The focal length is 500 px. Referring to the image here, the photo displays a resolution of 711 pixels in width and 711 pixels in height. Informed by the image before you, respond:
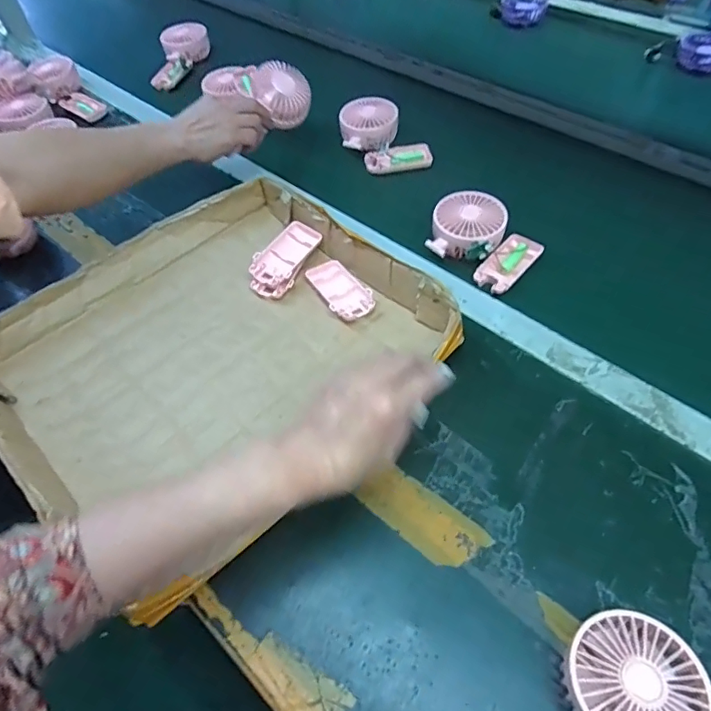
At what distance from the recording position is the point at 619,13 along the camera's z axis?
1.055 metres

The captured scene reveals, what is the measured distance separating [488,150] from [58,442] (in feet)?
2.415

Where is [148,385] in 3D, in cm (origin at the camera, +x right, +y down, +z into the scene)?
(-22.5, 3.3, 53.9)

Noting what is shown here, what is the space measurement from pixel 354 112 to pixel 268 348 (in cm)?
44.4

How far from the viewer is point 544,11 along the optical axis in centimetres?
107.9

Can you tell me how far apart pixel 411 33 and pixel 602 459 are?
1127 millimetres

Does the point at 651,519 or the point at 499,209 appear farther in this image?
the point at 499,209

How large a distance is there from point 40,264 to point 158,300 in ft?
0.665

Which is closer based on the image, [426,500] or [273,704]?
[273,704]

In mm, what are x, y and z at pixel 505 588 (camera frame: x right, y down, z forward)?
(121, 189, 403)

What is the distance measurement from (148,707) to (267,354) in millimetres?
381

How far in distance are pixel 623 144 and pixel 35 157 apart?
30.71 inches

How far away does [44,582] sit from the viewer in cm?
27.5

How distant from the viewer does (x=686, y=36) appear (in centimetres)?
95.4

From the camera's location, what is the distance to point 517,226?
777 millimetres

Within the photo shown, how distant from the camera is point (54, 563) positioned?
0.279 metres

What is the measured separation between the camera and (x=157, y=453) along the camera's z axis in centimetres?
48.6

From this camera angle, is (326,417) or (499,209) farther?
(499,209)

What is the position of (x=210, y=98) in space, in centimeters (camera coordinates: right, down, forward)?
(-19.7, -34.9, 69.3)

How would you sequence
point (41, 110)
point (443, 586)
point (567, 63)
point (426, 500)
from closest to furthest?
point (443, 586) < point (426, 500) < point (41, 110) < point (567, 63)

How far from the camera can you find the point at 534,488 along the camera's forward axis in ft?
1.486

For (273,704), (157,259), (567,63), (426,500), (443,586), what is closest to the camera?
(273,704)

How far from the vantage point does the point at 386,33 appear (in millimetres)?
1217
